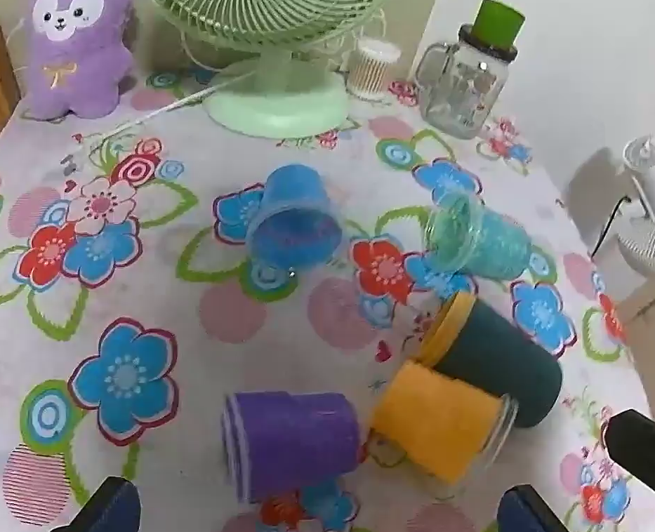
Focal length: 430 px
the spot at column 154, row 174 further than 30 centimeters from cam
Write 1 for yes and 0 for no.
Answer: 1
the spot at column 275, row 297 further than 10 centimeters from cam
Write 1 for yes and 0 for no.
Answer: 1
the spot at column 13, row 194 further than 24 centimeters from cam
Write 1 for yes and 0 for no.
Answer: 1
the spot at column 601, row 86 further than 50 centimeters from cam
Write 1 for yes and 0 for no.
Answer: 1
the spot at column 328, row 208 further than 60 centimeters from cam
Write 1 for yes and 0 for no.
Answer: 0
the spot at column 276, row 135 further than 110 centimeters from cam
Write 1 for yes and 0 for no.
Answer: 0
